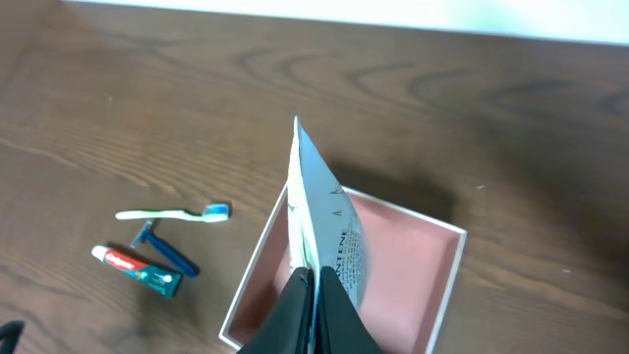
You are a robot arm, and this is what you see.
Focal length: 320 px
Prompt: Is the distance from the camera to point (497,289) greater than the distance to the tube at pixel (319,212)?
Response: yes

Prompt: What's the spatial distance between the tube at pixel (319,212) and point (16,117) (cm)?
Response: The vector from the tube at pixel (319,212) to point (16,117) has a length of 79.5 centimeters.

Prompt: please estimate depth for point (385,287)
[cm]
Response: The distance between the lens and point (385,287) is 38.6 centimeters.

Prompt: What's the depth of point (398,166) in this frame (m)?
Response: The z-distance from the camera to point (398,166) is 0.430 meters.

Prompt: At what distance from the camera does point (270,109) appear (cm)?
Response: Seen from the camera, point (270,109) lies at a depth of 50.1 centimeters.

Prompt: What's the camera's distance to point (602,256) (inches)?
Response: Point (602,256) lies at roughly 13.8 inches from the camera.

